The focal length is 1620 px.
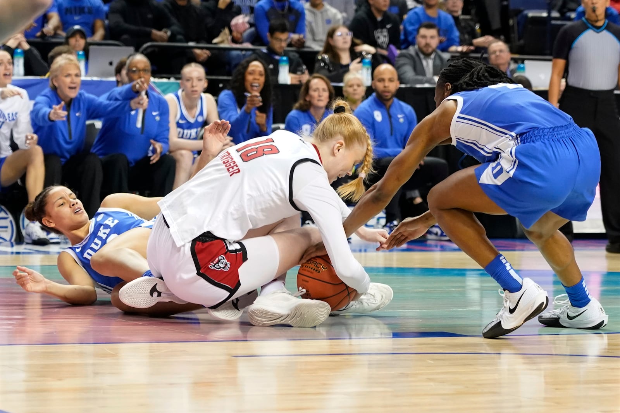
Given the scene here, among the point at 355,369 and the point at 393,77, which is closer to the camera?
the point at 355,369

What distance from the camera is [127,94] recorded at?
15.1 metres

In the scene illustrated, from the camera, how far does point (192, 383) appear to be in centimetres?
471

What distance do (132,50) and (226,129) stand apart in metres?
9.43

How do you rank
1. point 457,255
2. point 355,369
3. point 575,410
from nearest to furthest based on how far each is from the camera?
point 575,410 < point 355,369 < point 457,255

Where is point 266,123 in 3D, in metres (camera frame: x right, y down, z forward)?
(-0.44, -0.82, 16.02)

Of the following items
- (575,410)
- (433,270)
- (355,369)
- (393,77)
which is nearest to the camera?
(575,410)

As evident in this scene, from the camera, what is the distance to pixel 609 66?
1432 centimetres

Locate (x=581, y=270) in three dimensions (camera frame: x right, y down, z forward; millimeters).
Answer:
(1989, 469, 11875)

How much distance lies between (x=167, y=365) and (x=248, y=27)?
1631cm

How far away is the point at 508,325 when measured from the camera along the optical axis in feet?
21.1

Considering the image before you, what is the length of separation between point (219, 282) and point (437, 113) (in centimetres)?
114

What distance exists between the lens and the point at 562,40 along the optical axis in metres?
14.4

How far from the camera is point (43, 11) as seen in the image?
7.52 ft

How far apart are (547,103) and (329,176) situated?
3.58 ft

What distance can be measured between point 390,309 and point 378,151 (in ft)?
27.5

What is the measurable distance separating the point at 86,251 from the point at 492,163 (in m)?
2.73

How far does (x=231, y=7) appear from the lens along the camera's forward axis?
21594mm

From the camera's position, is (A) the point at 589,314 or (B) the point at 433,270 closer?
(A) the point at 589,314

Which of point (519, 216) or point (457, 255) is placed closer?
point (519, 216)

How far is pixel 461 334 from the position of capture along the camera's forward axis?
670cm

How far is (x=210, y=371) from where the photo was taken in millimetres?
5066

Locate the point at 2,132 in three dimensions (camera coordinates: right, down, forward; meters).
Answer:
(-2.80, -0.68, 14.74)
